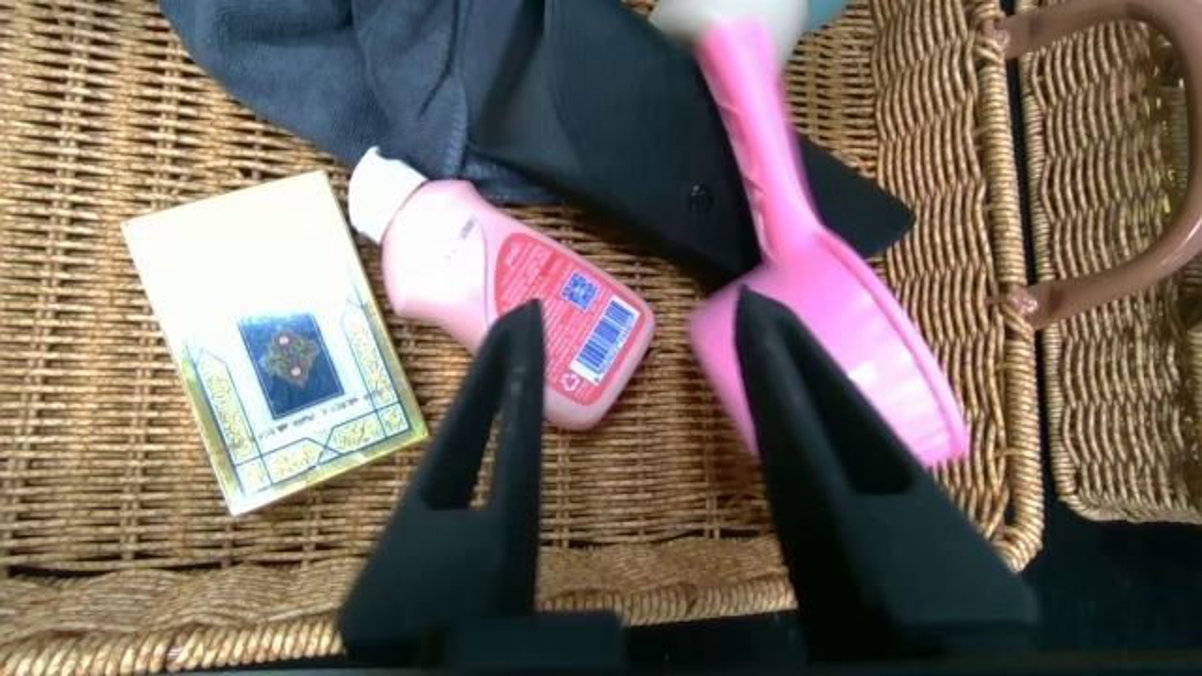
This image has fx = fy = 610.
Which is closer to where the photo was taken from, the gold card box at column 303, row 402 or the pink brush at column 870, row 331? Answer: pink brush
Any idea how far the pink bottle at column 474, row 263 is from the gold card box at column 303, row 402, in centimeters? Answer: 6.9
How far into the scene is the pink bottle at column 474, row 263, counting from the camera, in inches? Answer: 7.8
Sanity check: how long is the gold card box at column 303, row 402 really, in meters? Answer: 0.095
